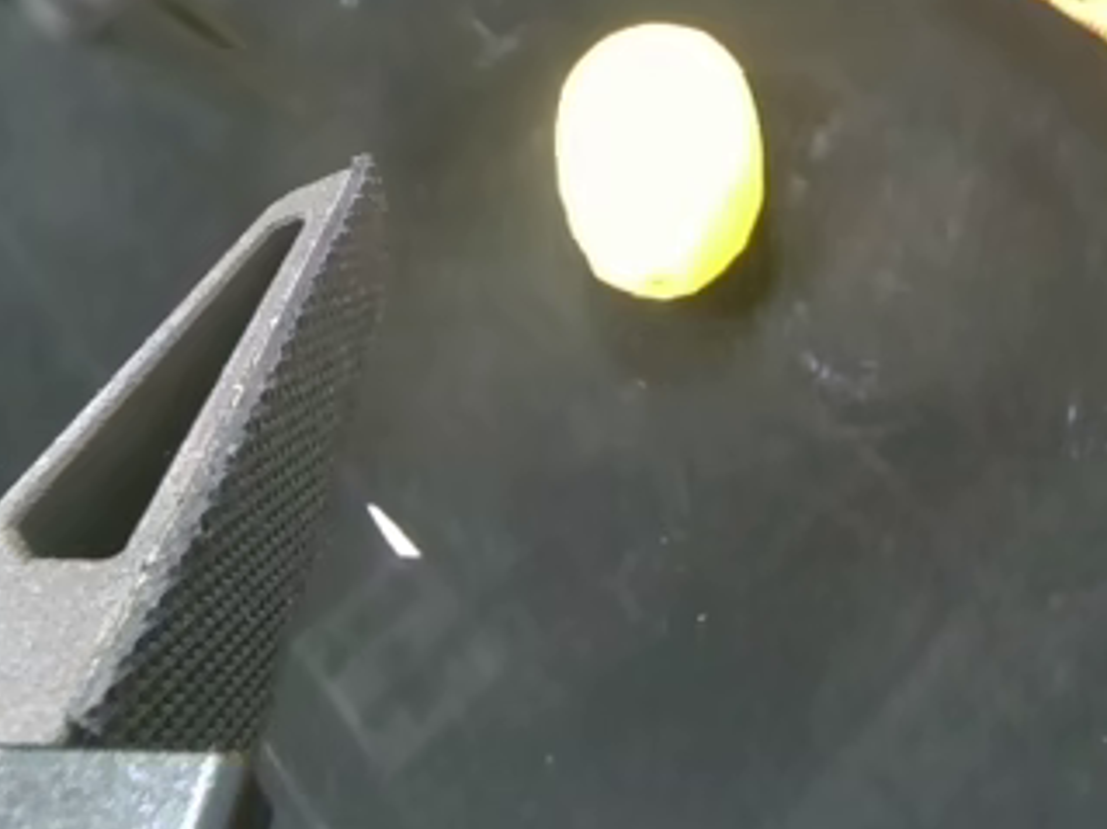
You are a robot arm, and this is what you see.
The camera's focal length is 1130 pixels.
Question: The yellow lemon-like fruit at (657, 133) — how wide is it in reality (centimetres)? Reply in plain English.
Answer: I'd put it at 5.9 cm.

